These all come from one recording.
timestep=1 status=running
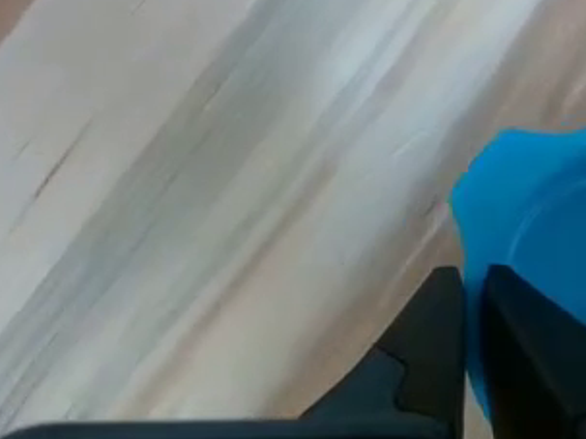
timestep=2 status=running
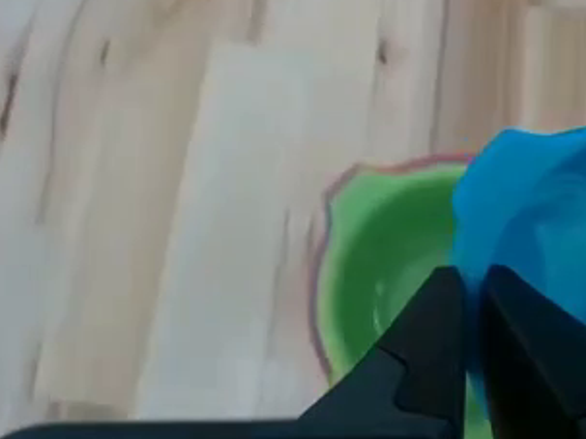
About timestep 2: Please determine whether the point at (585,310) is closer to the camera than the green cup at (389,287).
Yes

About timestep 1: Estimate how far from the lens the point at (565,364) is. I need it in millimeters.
66 mm

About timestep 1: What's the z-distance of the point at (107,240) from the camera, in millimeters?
159 mm

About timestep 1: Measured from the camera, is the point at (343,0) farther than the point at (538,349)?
Yes

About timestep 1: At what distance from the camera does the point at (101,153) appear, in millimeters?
159 mm

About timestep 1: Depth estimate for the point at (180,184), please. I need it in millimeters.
155 mm

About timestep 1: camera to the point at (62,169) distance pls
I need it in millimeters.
161 mm

